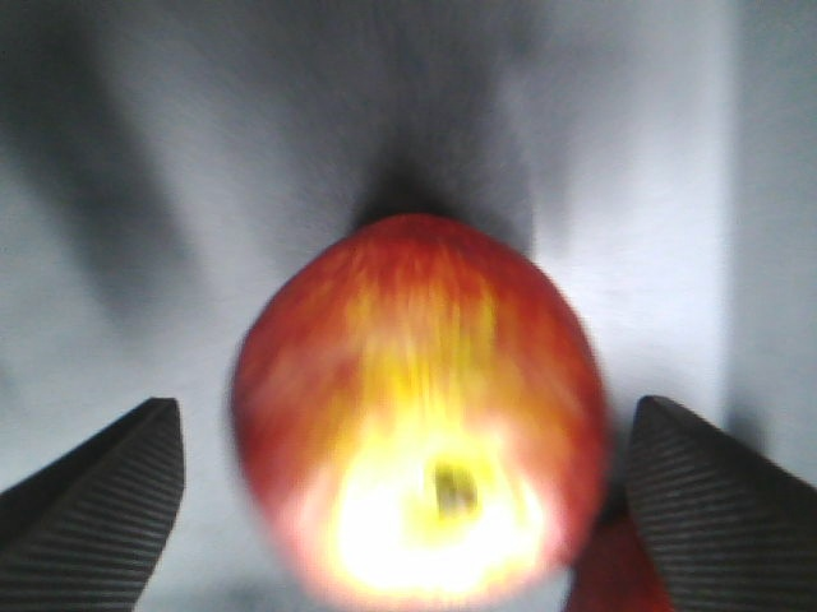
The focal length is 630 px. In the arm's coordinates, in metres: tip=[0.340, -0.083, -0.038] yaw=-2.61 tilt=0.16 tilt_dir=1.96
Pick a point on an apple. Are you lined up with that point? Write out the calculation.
Apple: at (423, 384)
Going straight down, the gripper lands at: (408, 446)
Error right in the image ≈ 0.001 m
Error up in the image ≈ 0.026 m
Image right, in the arm's axes = (cos(yaw), sin(yaw)) = (cos(-2.61), sin(-2.61)) = (-0.862, -0.507)
Image up, in the arm's axes = (-sin(yaw), cos(yaw)) = (0.507, -0.862)
Move = error right · image right + error up · image up = 0.001 · (-0.862, -0.507) + 0.026 · (0.507, -0.862) = (0.012, -0.023) m
Goal = tip + move = (0.340, -0.083) + (0.012, -0.023) = (0.352, -0.106) m
Distance to move = √(0.012² + (-0.023)²) = 0.026 m
Lined up (within 0.02 m)? 0.026 ≥ 0.02, so no
